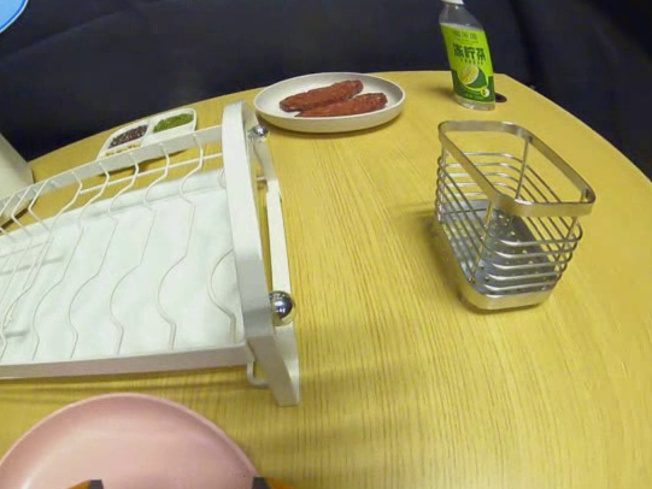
Q: Depth to the wooden table at <457, 410>, please. Give it in centimeters. Tell me briefly. (Use none if it's out of view.)
A: The camera is 19.4 centimeters from the wooden table at <457, 410>.
Q: Find a round pink plate and give the pixel. (Use none if it's out of view.)
A: <131, 470>
